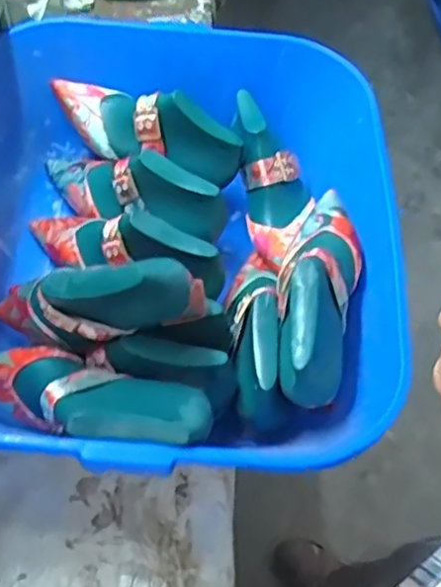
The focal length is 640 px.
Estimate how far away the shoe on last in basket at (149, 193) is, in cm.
83.5
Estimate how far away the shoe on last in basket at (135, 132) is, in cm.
84.9
